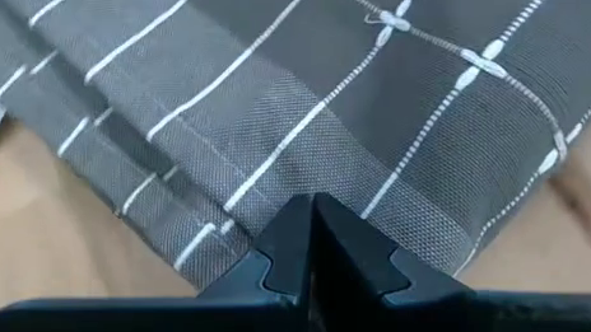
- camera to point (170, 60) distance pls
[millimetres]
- Looks like 125 mm.
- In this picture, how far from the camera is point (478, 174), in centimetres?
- 11 cm.
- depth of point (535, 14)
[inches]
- I'd estimate 4 in.
